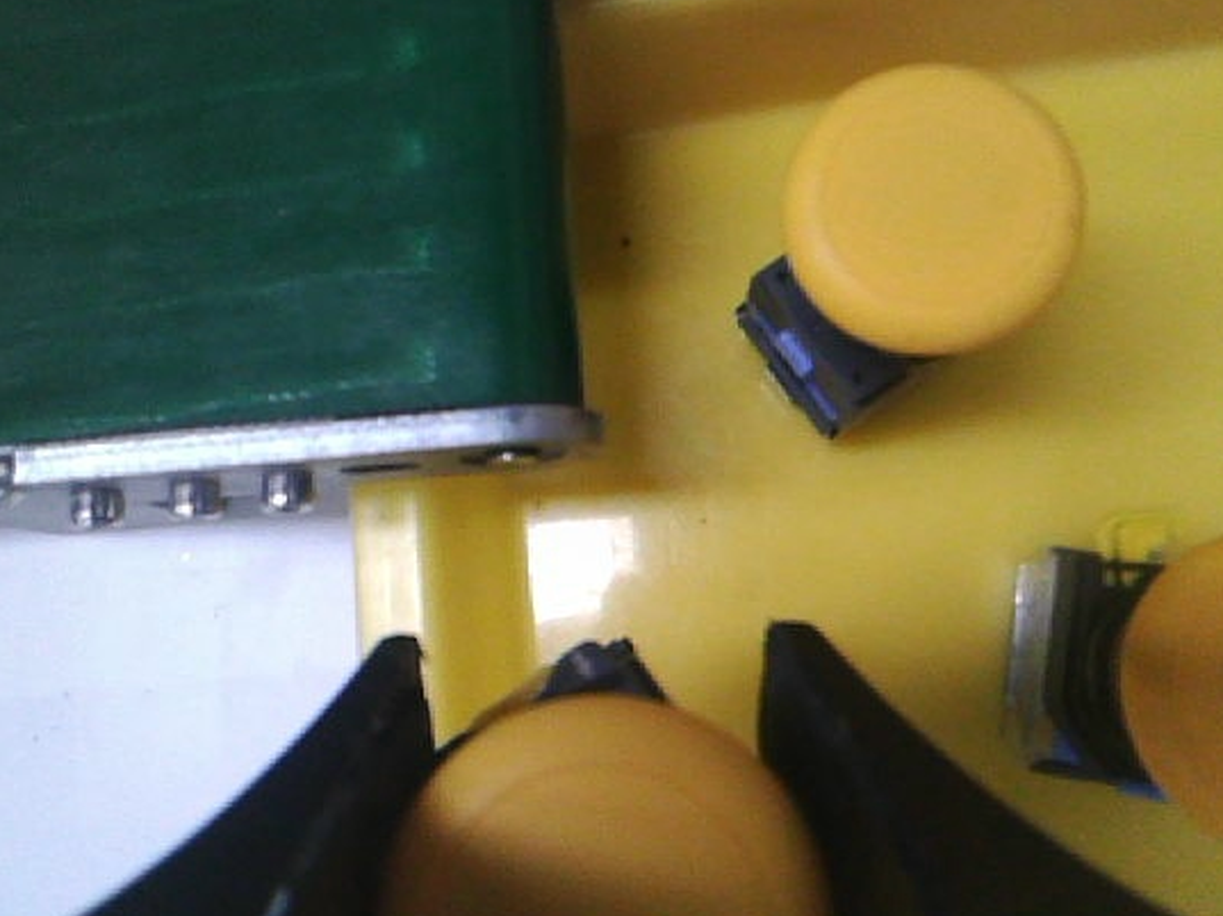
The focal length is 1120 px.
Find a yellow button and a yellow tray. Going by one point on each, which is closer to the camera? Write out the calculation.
Yellow button: pixel (932, 199), depth ≈ 14.4 cm
Yellow tray: pixel (1160, 21), depth ≈ 21.5 cm
Comparison: 14.4 < 21.5
Closer to the camera: yellow button
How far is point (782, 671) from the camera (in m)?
0.11
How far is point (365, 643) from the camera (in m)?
0.19
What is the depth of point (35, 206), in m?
0.17
